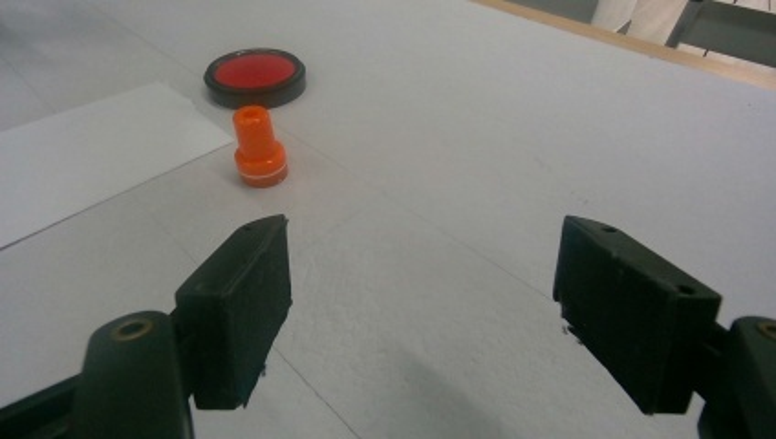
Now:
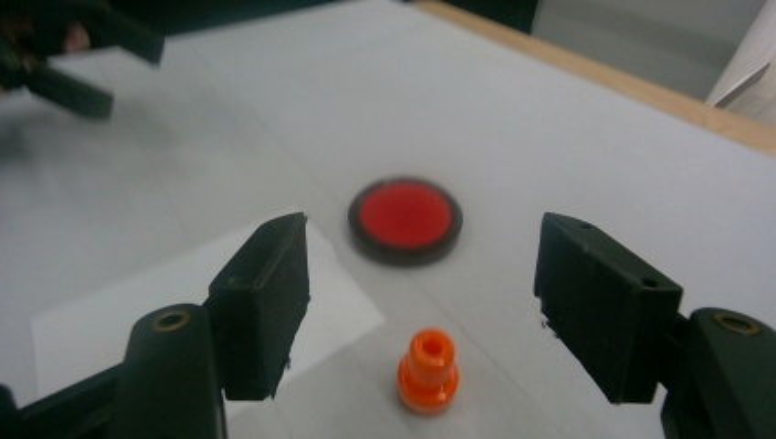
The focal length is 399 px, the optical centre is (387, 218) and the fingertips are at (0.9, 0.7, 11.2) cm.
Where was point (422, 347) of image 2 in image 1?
[242, 115]
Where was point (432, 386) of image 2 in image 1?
[259, 152]
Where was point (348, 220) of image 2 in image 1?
[202, 77]
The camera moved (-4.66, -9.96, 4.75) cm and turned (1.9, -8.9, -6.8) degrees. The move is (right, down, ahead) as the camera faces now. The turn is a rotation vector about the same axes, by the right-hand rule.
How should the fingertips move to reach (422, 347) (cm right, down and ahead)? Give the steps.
Same point in image 1: (242, 115)
Lens distortion: small
Corrected for the turn = (242, 115) rotated by (-1.9, 8.9, 6.8) degrees = (321, 121)
Parallax in y = 121 - 347 = -226 px
Pixels from centre = 121 - 218 = -97 px
Depth = (focal length * move down - pixels from centre * move ahead) / parallax = (399 * (-9.96) - (-97) * 4.75) / (-226) = (-3974.04 - (-460.75)) / (-226) = -3513.29 / (-226) = 15.5 cm
Right of the camera = (x - centre x) * depth / focal length = (422 - 387) * 15.5 / 399 = 1.4 cm
Down from the camera = (y - centre y) * depth / focal length = (347 - 218) * 15.5 / 399 = 5.0 cm
From the fingertips = (right, down, depth) - fingertips = (1.4, 5.0, 15.5) - (0.9, 0.7, 11.2) = (0.5, 4.3, 4.3) cm
Is that point where the fingertips would close? no
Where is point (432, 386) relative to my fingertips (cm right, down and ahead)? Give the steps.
Same point in image 1: (259, 152)
Lens distortion: small
Corrected for the turn = (259, 152) rotated by (-1.9, 8.9, 6.8) degrees = (332, 157)
Parallax in y = 157 - 386 = -229 px
Pixels from centre = 157 - 218 = -61 px
Depth = (focal length * move down - pixels from centre * move ahead) / parallax = (399 * (-9.96) - (-61) * 4.75) / (-229) = (-3974.04 - (-289.75)) / (-229) = -3684.29 / (-229) = 16.1 cm
Right of the camera = (x - centre x) * depth / focal length = (432 - 387) * 16.1 / 399 = 1.8 cm
Down from the camera = (y - centre y) * depth / focal length = (386 - 218) * 16.1 / 399 = 6.8 cm
From the fingertips = (right, down, depth) - fingertips = (1.8, 6.8, 16.1) - (0.9, 0.7, 11.2) = (0.9, 6.1, 4.9) cm
Is that point where the fingertips would close? no
